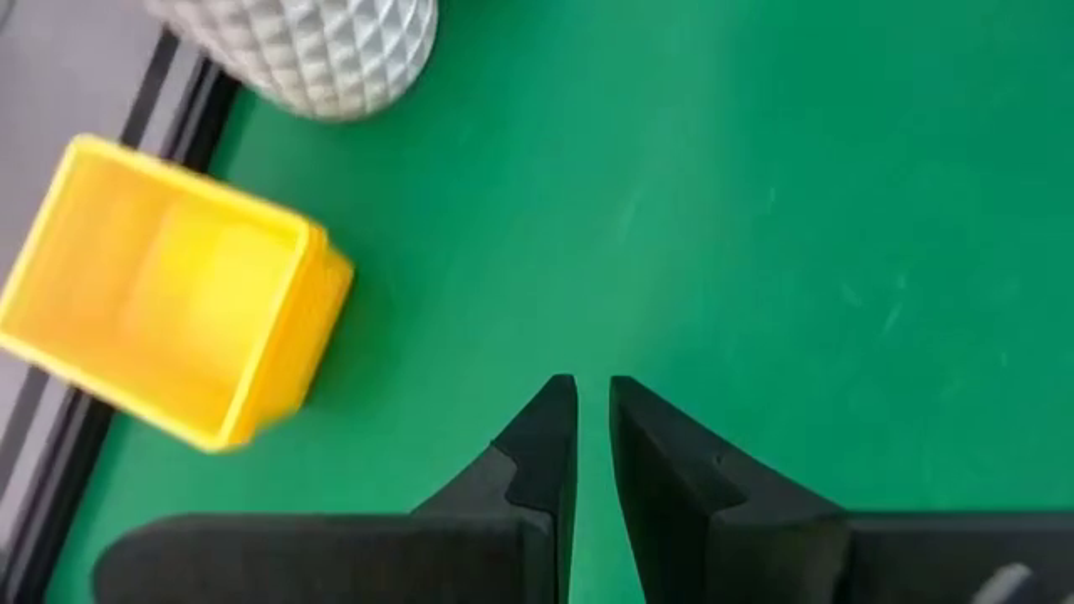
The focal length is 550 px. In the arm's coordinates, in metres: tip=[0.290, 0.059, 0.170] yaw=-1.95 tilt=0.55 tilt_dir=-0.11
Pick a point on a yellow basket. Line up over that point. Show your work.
Yellow basket: pixel (177, 287)
Going straight down, the gripper lands at: (618, 402)
Offset right in the image ≈ -0.262 m
Offset up in the image ≈ 0.070 m
Image right, in the arm's axes = (cos(yaw), sin(yaw)) = (cos(-1.95), sin(-1.95)) = (-0.370, -0.929)
Image up, in the arm's axes = (-sin(yaw), cos(yaw)) = (0.929, -0.370)
Move = offset right × image right + offset up × image up = -0.262 × (-0.370, -0.929) + 0.070 × (0.929, -0.370) = (0.162, 0.217) m
Target = tip + move = (0.290, 0.059) + (0.162, 0.217) = (0.452, 0.276) m
Length of the move = √(0.162² + 0.217²) = 0.271 m
Lined up to begin with (within 0.02 m)? 0.271 ≥ 0.02, so no
